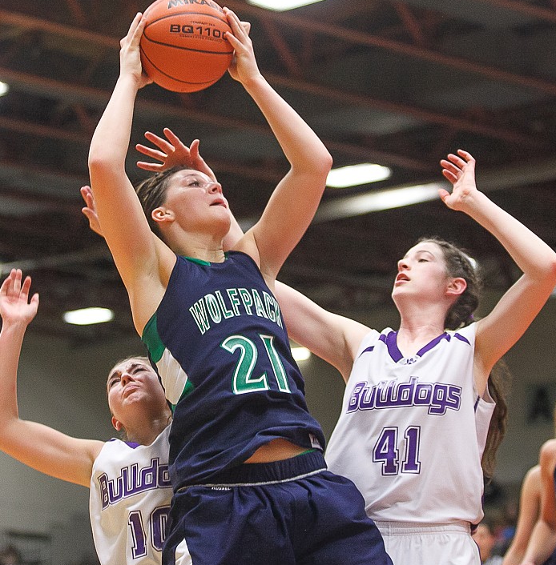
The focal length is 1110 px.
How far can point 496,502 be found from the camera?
19340 mm

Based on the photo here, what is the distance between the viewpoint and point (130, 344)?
77.6 ft

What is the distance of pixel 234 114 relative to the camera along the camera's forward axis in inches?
490

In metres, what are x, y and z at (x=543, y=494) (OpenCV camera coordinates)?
(1.49, 1.20, 6.24)

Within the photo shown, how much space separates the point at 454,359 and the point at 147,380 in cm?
114

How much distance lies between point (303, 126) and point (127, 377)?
118cm

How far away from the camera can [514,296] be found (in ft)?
12.3

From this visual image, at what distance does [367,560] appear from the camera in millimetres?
3114

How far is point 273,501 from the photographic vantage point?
309 centimetres

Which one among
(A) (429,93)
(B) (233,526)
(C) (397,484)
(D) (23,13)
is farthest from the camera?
(A) (429,93)

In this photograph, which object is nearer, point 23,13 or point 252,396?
point 252,396

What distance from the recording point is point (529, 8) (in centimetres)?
977

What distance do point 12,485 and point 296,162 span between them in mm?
19971

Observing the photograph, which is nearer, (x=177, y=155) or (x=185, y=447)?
(x=185, y=447)

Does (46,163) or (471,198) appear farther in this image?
(46,163)

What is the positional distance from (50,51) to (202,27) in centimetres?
855

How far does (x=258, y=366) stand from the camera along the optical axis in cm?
324

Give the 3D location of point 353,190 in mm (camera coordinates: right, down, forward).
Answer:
(1030, -1248, 15114)

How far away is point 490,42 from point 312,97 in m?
2.11

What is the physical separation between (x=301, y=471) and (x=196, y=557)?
40 cm

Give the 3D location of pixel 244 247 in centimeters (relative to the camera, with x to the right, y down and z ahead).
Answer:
(-11, -12, 369)

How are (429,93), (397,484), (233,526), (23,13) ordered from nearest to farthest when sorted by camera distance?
(233,526) → (397,484) → (23,13) → (429,93)

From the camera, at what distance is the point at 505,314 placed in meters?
3.75
